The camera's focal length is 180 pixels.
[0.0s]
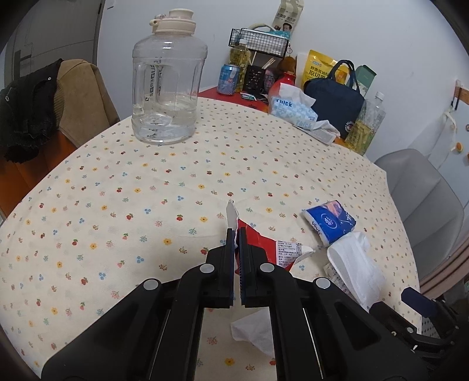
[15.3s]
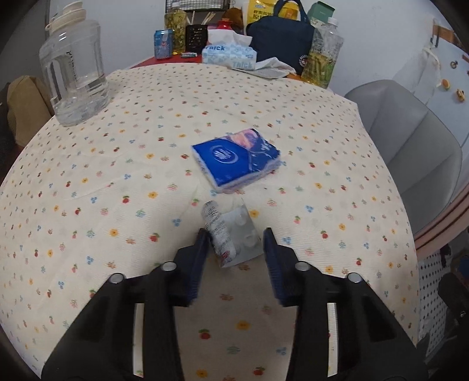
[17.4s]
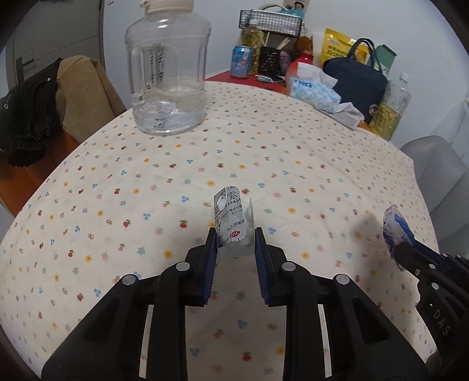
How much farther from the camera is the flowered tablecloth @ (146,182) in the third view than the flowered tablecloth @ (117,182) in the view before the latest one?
3.3 centimetres
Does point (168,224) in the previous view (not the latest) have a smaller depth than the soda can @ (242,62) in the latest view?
yes
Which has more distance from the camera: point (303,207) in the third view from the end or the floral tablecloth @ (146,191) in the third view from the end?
point (303,207) in the third view from the end
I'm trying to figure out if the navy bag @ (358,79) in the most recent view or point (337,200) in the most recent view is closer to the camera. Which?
point (337,200) in the most recent view
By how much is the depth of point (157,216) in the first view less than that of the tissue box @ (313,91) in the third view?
20.0 centimetres
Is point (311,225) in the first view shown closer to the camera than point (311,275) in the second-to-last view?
no
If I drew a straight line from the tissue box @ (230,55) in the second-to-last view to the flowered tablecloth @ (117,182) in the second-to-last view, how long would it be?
around 40.0 centimetres
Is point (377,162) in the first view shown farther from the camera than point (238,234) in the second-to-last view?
yes
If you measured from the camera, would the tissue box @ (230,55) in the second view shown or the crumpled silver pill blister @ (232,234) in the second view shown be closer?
the crumpled silver pill blister
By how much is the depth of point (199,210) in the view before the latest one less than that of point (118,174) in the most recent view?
4.1 centimetres
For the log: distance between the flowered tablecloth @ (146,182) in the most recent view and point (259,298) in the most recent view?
around 16.0 centimetres
